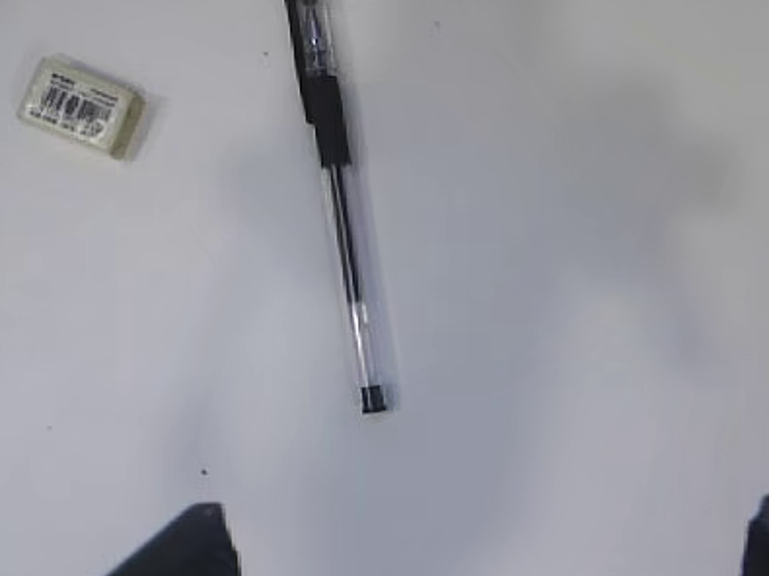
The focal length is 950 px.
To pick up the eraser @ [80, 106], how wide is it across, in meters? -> 0.024 meters
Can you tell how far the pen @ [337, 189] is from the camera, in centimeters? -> About 31.9 centimeters from the camera.
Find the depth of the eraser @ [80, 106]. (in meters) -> About 0.313 meters.
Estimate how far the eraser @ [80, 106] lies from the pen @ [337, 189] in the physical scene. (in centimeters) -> Close to 8.7 centimeters.
